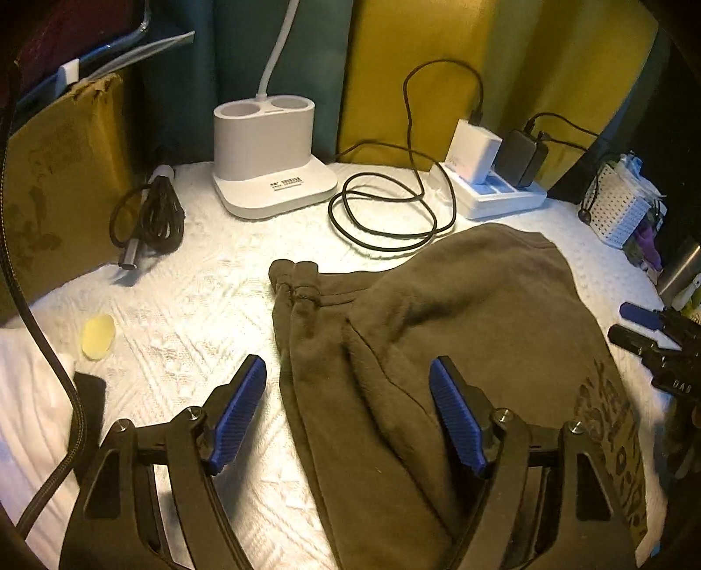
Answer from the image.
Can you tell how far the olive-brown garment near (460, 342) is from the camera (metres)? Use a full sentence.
Seen from the camera, the olive-brown garment near (460, 342) lies at a depth of 0.13 metres.
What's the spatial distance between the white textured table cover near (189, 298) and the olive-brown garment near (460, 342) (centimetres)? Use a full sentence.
The white textured table cover near (189, 298) and the olive-brown garment near (460, 342) are 16 centimetres apart.
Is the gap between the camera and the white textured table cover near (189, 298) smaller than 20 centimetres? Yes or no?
yes
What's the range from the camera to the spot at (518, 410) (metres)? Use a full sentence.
The depth of the spot at (518, 410) is 0.11 metres.
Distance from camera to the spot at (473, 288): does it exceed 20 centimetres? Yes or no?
no
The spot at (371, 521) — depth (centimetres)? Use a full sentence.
In camera coordinates, the spot at (371, 521) has a depth of 8 centimetres.
